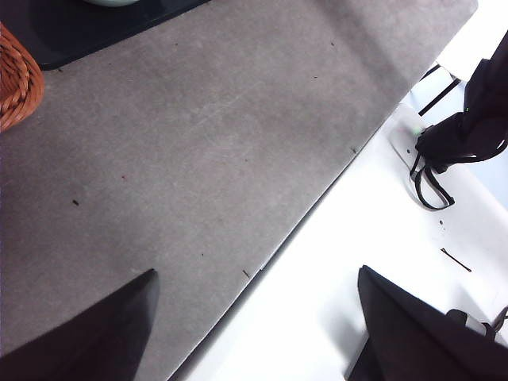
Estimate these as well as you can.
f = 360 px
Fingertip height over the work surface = 200 mm
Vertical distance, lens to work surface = 312 mm
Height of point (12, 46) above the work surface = 63 mm
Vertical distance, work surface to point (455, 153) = 58 mm
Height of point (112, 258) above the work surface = 0 mm
